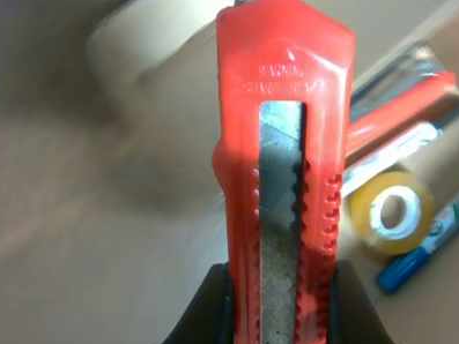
Which side should I shove the tape roll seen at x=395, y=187 from, left or right, so it slides out of the frame across the more distant side edge? Answer in JSON. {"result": "right"}
Would the tape roll be cut away before the middle if you cropped the photo bit by bit from its left side? Answer in JSON. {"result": "no"}
